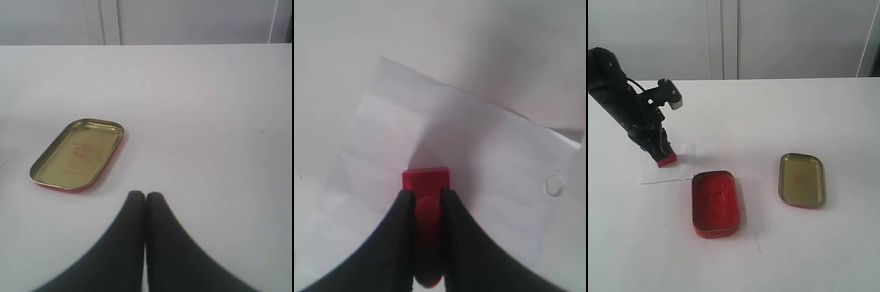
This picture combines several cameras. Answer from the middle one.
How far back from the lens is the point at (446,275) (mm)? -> 98 mm
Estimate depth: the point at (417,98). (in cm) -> 15.4 cm
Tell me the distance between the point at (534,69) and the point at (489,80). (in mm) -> 23 mm
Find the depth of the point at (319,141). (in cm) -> 15.5 cm
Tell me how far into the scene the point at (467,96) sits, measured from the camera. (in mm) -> 153 mm
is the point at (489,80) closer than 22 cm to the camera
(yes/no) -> yes
